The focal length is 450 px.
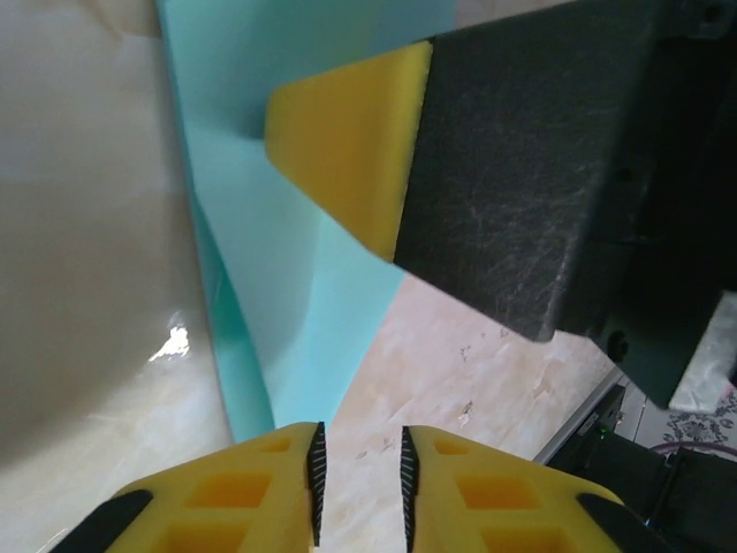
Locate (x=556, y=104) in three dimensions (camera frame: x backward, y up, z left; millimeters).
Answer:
(-66, 26, -29)

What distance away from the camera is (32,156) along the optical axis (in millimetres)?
76

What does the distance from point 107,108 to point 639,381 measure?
0.110 m

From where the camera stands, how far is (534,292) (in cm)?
7.7

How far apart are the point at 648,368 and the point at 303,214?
0.085 m

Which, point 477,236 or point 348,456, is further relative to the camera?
point 348,456

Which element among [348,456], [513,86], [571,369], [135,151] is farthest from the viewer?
[571,369]

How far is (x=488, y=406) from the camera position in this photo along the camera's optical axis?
0.250 metres

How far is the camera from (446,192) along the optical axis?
0.073 meters

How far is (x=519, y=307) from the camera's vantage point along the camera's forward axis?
0.256 feet

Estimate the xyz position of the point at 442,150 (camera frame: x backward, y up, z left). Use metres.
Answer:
(-0.071, 0.020, -0.013)

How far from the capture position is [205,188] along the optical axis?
100 mm

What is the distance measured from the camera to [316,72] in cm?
11.0

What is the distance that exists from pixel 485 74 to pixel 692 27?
0.031m

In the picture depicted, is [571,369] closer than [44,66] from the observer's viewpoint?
No

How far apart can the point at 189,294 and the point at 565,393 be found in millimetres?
336

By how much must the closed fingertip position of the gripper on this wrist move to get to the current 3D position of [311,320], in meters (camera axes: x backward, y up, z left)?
(-0.040, 0.022, 0.015)

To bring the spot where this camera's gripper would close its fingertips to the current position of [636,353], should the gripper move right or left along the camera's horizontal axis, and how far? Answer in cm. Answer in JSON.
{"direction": "right", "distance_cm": 5.1}

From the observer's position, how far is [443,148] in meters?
0.071

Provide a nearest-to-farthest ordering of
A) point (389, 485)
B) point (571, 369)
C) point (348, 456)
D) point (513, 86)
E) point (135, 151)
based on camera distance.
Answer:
point (513, 86) → point (135, 151) → point (348, 456) → point (389, 485) → point (571, 369)

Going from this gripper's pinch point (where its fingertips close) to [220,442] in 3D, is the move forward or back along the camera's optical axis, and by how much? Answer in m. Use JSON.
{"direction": "forward", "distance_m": 0.029}

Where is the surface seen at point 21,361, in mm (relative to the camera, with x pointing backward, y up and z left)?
(-83, -15, 63)

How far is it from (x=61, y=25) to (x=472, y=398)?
0.709 feet

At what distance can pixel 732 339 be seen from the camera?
7.2 centimetres

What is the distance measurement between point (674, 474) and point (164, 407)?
43.1cm

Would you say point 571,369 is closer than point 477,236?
No

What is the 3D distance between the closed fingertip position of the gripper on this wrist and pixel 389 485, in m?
0.116
